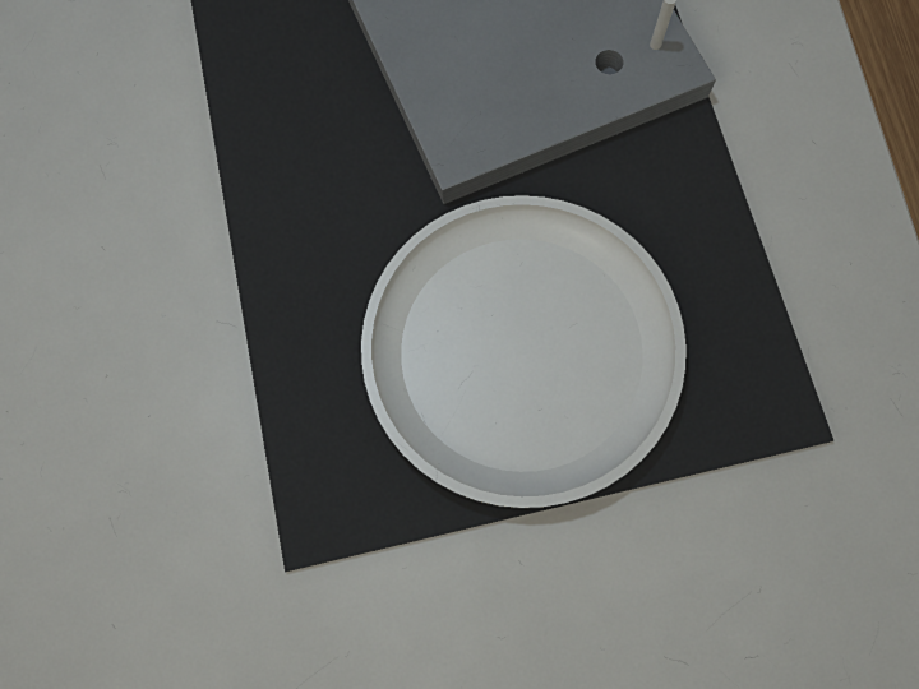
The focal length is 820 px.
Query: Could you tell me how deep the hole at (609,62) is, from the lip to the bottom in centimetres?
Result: Around 1.2 cm
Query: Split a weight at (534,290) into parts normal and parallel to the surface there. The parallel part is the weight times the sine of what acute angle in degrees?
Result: Around 0°
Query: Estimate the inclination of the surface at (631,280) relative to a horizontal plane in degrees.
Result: Around 32°
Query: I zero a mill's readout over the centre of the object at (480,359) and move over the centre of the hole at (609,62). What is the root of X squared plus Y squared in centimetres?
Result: Around 13.7 cm
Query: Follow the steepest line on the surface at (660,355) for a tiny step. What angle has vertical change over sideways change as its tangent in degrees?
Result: Around 37°
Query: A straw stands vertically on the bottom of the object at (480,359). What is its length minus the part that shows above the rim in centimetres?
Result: Around 1.1 cm
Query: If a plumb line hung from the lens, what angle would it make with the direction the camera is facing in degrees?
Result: Around 16°
